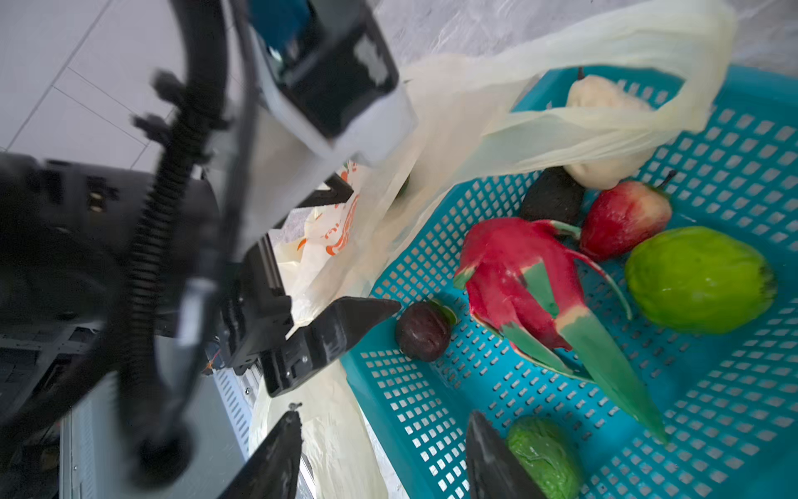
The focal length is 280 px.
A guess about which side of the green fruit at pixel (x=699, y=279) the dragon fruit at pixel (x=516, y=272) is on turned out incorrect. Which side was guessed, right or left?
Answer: right
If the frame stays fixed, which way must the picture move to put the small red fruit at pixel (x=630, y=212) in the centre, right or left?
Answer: left
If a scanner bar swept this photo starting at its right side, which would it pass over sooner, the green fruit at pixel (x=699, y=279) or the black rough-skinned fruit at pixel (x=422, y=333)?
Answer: the green fruit
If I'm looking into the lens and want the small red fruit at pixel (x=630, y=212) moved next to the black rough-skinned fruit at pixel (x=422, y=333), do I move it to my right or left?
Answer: right
